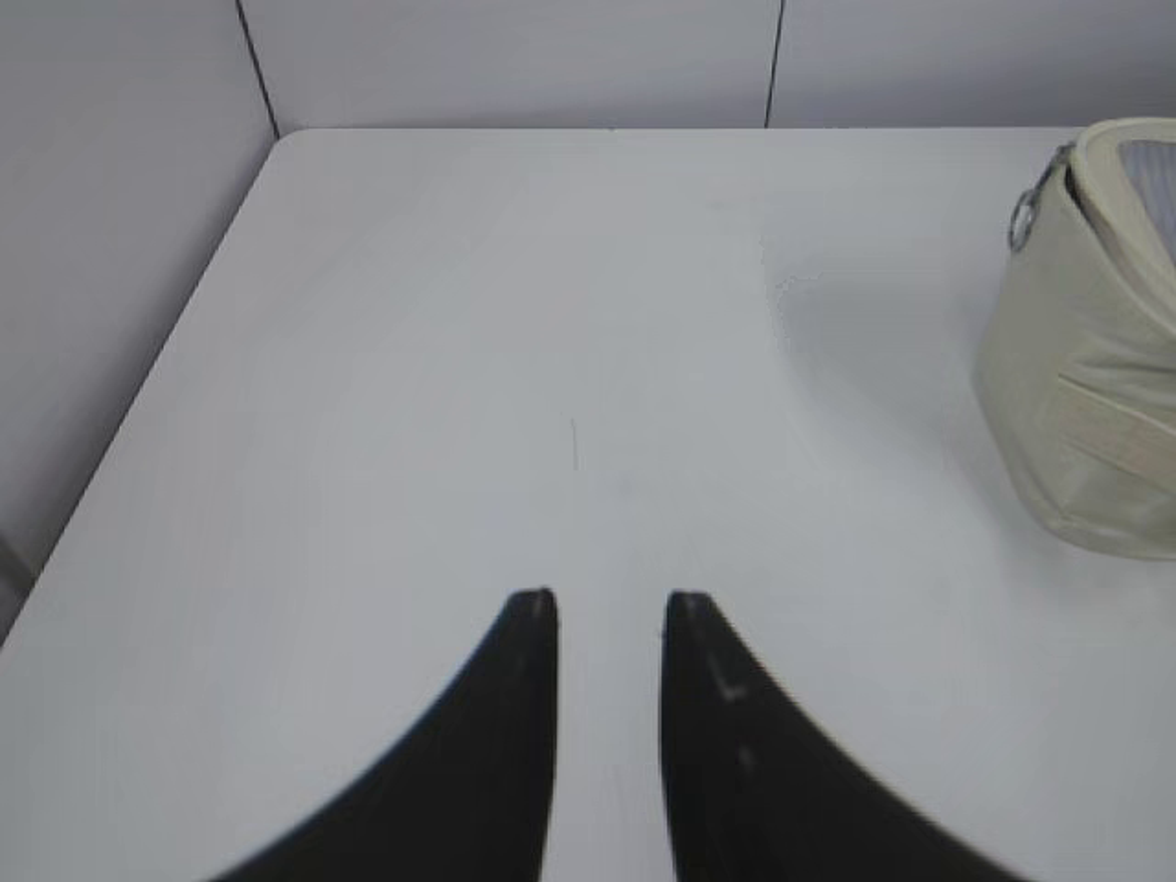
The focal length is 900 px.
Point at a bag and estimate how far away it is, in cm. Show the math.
Location: (1083, 368)
Endpoints: (1074, 140), (1074, 544)
Apparent size = 544 - 140 = 404 px
Physical size: about 18.0 cm
Distance = focal length * physical size / apparent size = 900 * 18.0 / 404 = 40.1 cm
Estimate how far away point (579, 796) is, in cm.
34.1
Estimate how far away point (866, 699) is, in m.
0.366
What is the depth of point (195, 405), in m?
0.486
